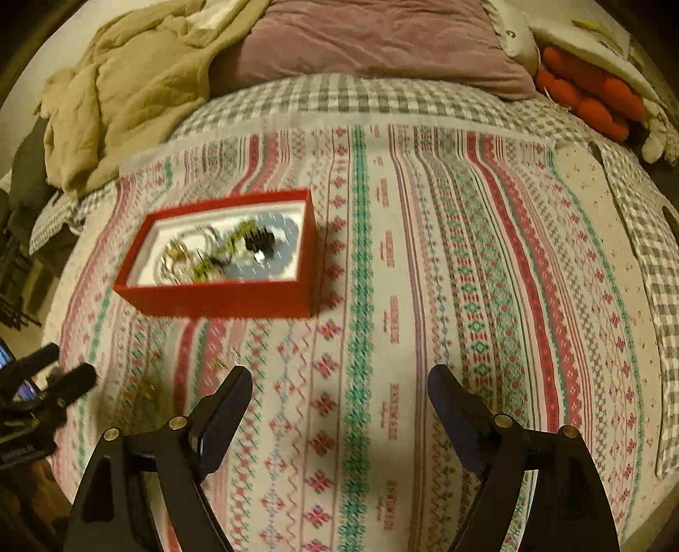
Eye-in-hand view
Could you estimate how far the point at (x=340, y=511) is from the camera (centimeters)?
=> Approximately 13.5 centimeters.
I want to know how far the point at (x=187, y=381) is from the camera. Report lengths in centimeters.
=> Approximately 18.5 centimeters.
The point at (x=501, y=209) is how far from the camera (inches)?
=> Approximately 9.5 inches.
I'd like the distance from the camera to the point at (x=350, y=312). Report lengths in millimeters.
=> Approximately 205 millimeters.
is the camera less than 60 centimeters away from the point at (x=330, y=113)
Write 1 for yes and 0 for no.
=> 1
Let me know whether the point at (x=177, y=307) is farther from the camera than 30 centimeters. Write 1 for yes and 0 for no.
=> 0
